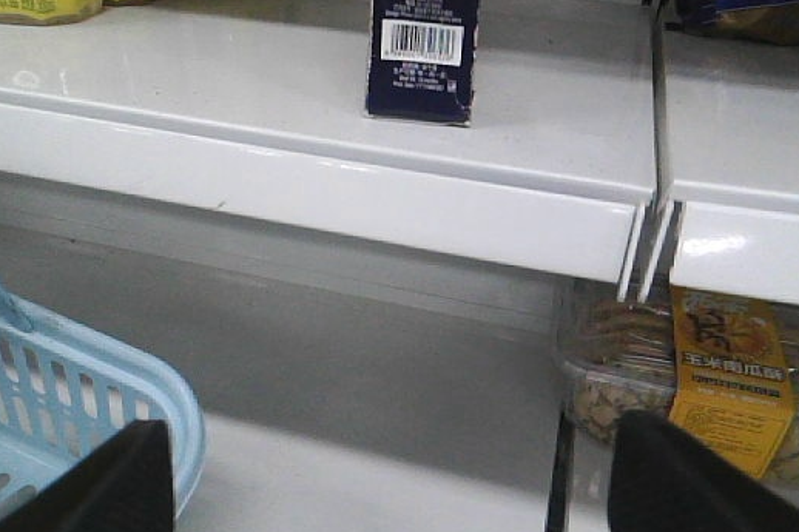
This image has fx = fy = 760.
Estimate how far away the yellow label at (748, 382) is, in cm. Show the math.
Real size ≈ 7.5 cm
Edge pixels: (678, 381), (790, 383)
Size in the image = sqrt((790 - 678)^2 + (383 - 381)^2) = 112 px
Depth = focal length * real size / size in the image = 760 * 7.5 / 112 = 50.9 cm
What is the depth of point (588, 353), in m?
0.55
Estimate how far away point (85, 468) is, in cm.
9.7
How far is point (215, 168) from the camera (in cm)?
30.7
